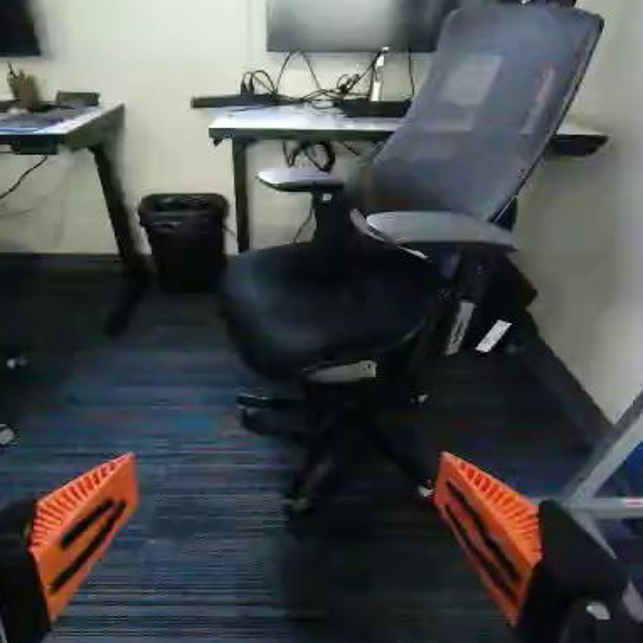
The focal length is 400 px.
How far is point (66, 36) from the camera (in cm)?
148.7
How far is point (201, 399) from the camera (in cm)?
139.2
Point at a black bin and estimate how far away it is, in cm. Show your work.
Location: (182, 223)
Opposite edges: (183, 194), (183, 292)
Span in the image = 292 - 194 = 98 px
Actual span ≈ 43.2 cm
Distance from the camera = focal length · actual span / span in the image = 400 · 43.2 / 98 = 176.3 cm
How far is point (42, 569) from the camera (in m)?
0.119
